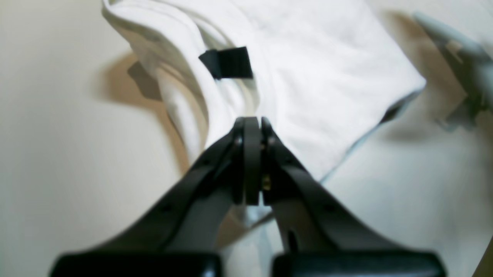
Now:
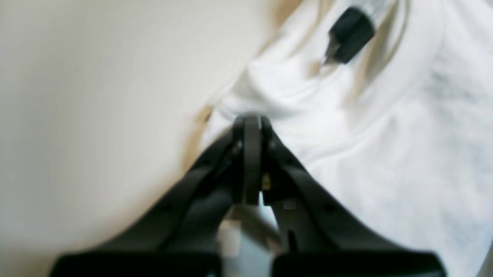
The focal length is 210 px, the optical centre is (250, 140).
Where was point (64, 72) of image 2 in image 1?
[74, 18]
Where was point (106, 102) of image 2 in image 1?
[100, 30]
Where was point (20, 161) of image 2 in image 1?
[48, 69]
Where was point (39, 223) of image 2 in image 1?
[59, 101]
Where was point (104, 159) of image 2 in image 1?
[99, 62]
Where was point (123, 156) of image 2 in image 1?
[111, 59]
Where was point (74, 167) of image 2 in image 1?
[80, 68]
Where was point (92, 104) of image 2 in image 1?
[92, 32]
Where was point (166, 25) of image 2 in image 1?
out of view
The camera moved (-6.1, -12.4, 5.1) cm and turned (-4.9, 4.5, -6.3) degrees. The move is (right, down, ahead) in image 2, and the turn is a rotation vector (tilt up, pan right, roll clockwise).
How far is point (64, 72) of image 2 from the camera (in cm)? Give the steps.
Match in image 1: (74, 18)
Lens distortion: small
Corrected for the turn = (74, 18) rotated by (4.9, -4.5, 6.3) degrees = (49, -41)
Parallax in y = -41 - 72 = -113 px
Pixels from centre = -41 - 140 = -181 px
Depth = (focal length · move down - pixels from centre · move ahead) / parallax = (210 · (-12.4) - (-181) · 5.1) / (-113) = (-2604 - (-923.1)) / (-113) = -1680.9 / (-113) = 14.9 cm
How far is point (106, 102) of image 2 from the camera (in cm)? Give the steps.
Match in image 1: (100, 30)
Lens distortion: small
Corrected for the turn = (100, 30) rotated by (4.9, -4.5, 6.3) degrees = (80, -21)
Parallax in y = -21 - 102 = -123 px
Pixels from centre = -21 - 140 = -161 px
Depth = (focal length · move down - pixels from centre · move ahead) / parallax = (210 · (-12.4) - (-161) · 5.1) / (-123) = (-2604 - (-821.1)) / (-123) = -1782.9 / (-123) = 14.5 cm
